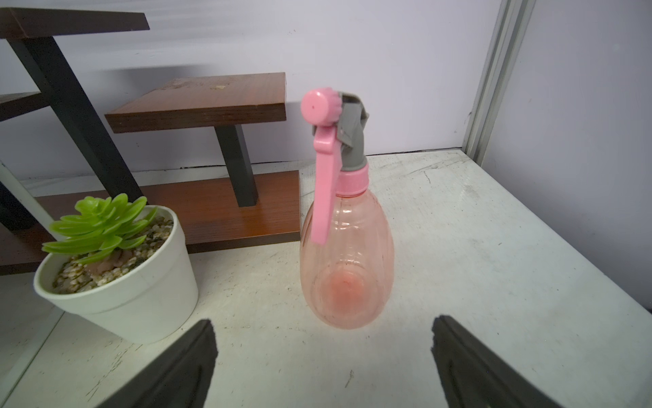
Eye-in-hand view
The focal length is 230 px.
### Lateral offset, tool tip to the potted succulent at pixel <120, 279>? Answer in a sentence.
With respect to the gripper tips, the lateral displacement of the potted succulent at pixel <120, 279> is 138 mm left.

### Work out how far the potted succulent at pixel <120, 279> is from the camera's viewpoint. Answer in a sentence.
Relative to the camera, the potted succulent at pixel <120, 279> sits at a depth of 154 mm.

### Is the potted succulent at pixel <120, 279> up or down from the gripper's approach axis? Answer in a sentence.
For pointing at the potted succulent at pixel <120, 279>, the required vertical shift in the gripper's own frame is down.

